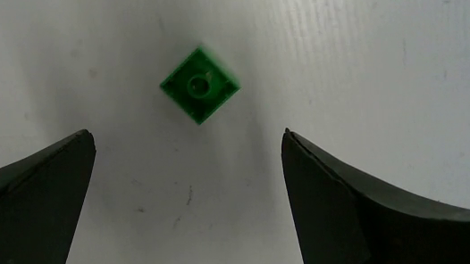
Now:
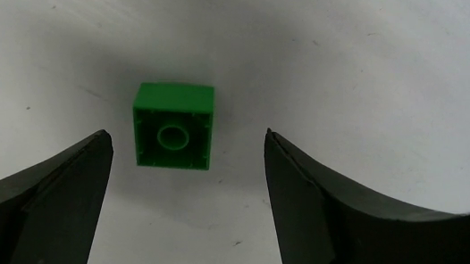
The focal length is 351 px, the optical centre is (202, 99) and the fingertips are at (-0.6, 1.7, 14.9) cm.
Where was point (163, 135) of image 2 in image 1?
[190, 85]
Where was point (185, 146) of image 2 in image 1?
[207, 95]
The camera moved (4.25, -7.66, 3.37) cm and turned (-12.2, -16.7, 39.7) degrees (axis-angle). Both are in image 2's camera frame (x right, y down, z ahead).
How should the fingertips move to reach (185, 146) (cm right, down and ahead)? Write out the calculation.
Same point in image 1: (207, 95)
Lens distortion: small
Without the rotation = (207, 95) rotated by (12.2, 16.7, -39.7) degrees = (276, -16)
Parallax in y = -16 - 146 = -162 px
Pixels from centre = -16 - 99 = -115 px
Depth = (focal length × move down - pixels from centre × move ahead) / parallax = (351 × (-7.66) - (-115) × 3.37) / (-162) = (-2688.66 - (-387.55)) / (-162) = -2301.11 / (-162) = 14.2 cm
Right of the camera = (x - centre x) × depth / focal length = (185 - 202) × 14.2 / 351 = -0.7 cm
Down from the camera = (y - centre y) × depth / focal length = (146 - 99) × 14.2 / 351 = 1.9 cm
Offset = (right, down, depth) - fingertips = (-0.7, 1.9, 14.2) - (-0.6, 1.7, 14.9) = (-0.1, 0.2, -0.7) cm
Between the fingers? yes
